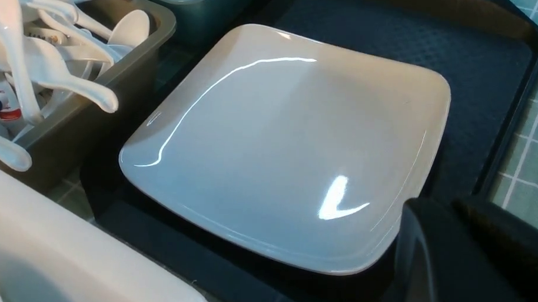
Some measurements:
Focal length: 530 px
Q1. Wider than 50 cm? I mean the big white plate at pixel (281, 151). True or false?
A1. false

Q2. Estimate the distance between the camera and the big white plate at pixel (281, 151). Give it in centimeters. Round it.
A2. 47 cm

